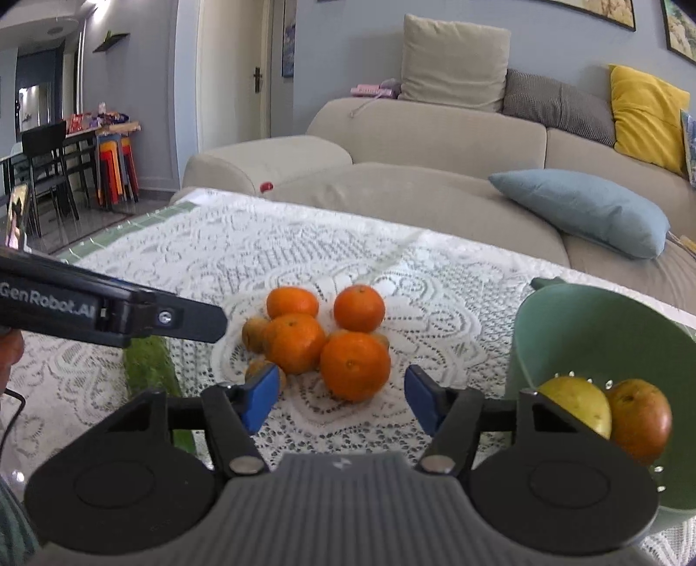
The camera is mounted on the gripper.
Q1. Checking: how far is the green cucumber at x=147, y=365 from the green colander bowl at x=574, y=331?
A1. 311mm

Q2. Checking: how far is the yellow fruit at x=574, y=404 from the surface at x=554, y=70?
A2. 1452mm

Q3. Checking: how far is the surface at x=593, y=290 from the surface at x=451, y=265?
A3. 223mm

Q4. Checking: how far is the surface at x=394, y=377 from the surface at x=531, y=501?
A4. 200mm

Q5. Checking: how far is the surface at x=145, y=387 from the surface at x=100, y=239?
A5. 477mm

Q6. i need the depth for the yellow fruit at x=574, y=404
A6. 136mm

